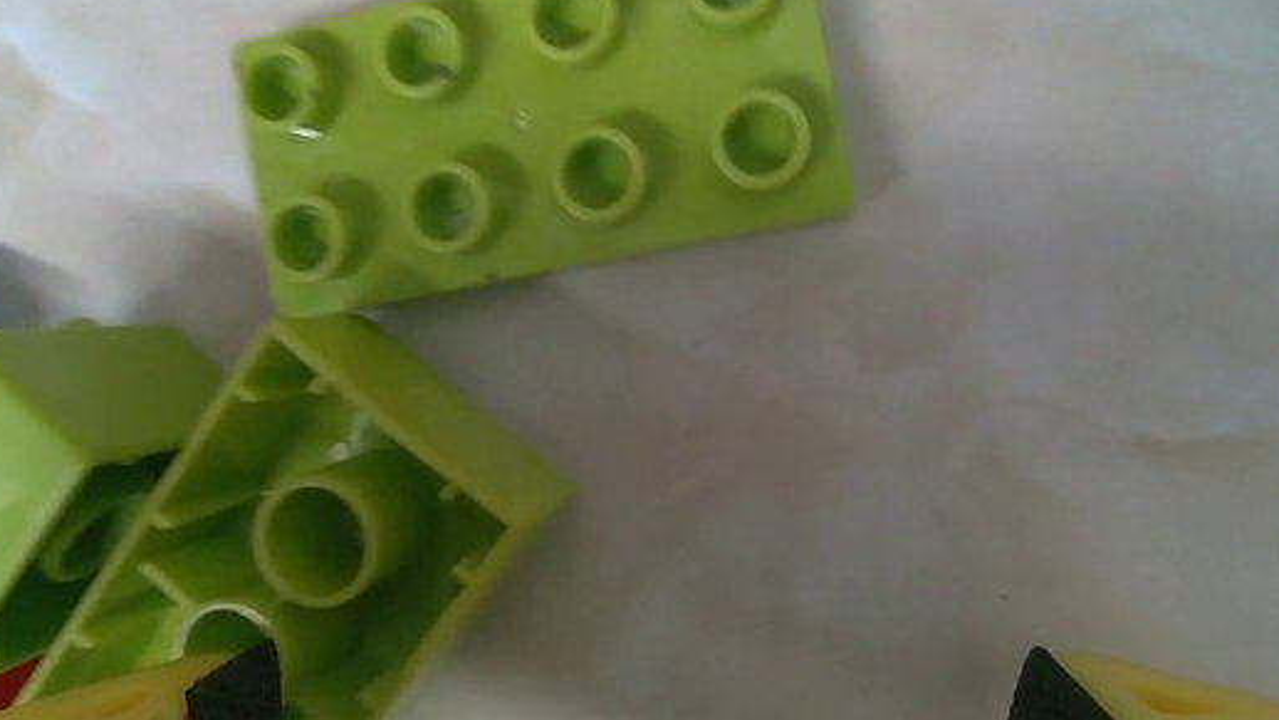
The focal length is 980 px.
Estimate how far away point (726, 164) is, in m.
0.093
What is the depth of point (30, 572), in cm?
9.6
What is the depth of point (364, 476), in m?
0.096
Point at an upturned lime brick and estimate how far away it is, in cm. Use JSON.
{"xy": [290, 548], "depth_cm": 9.7}
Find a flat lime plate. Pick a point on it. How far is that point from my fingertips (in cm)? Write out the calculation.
Where the fingertips would meet: pixel (642, 702), depth ~ 9.3 cm
Flat lime plate: pixel (552, 102), depth ~ 9.9 cm
Forward = object depth - fingertip depth = 9.9 - 9.3 = 0.6 cm
Right of the fingertips ~ -0.9 cm
Down from the fingertips ~ -5.9 cm
Distance = sqrt(forward**2 + right**2 + down**2) = sqrt(0.6**2 + (-0.9)**2 + (-5.9)**2) = 6.0 cm
